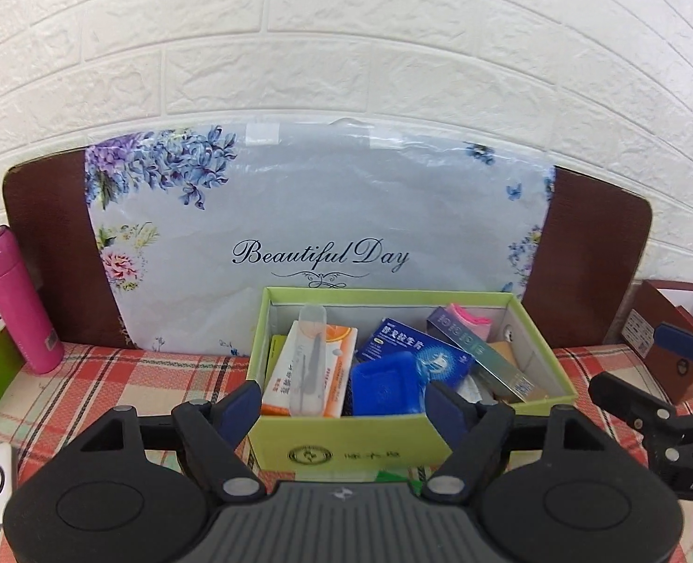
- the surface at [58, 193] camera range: 27.3 centimetres
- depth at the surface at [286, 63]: 26.3 centimetres
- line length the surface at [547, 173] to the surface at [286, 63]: 27.7 centimetres
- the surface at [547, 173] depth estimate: 30.6 centimetres
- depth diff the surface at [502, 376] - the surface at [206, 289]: -5.6 centimetres
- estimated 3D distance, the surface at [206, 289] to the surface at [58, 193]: 21.2 centimetres
